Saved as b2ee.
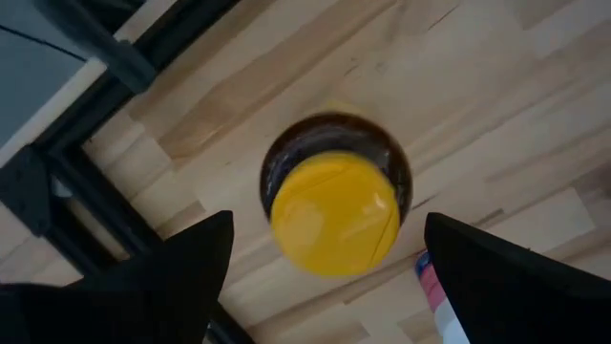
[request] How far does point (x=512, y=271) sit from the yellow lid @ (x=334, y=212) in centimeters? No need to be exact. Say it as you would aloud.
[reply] five centimetres
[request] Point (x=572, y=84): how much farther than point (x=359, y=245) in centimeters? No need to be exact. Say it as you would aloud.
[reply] ten centimetres
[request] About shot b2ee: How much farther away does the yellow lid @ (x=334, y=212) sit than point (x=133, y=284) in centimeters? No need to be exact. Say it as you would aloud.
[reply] five centimetres
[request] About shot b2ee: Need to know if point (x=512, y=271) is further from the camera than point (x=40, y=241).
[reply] nope
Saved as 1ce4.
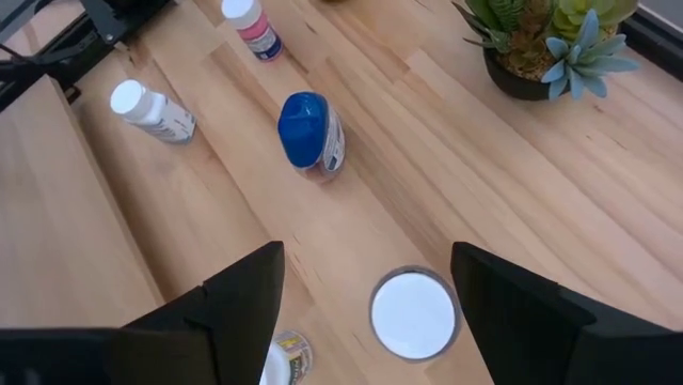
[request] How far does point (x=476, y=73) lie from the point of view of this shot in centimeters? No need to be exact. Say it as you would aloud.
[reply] thirty-six centimetres
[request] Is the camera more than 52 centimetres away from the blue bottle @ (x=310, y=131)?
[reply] nope
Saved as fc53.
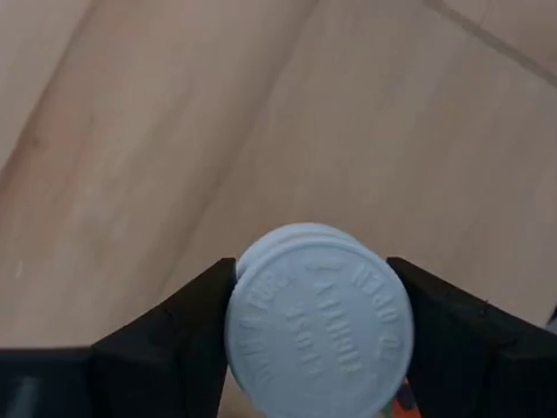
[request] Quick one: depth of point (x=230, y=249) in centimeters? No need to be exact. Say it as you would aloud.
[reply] nineteen centimetres
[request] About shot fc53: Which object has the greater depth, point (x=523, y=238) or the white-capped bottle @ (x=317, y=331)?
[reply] point (x=523, y=238)
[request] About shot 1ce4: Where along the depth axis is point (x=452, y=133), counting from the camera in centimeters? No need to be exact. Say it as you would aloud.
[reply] thirty-five centimetres
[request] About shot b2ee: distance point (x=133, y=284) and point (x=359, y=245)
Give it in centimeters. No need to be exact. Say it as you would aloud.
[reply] seven centimetres
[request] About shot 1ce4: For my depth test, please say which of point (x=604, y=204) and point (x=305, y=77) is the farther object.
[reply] point (x=305, y=77)
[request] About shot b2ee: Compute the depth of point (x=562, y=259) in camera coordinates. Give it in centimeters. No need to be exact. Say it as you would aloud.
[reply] twenty-five centimetres
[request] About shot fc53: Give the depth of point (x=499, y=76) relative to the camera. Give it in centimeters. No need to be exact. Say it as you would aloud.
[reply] twenty centimetres
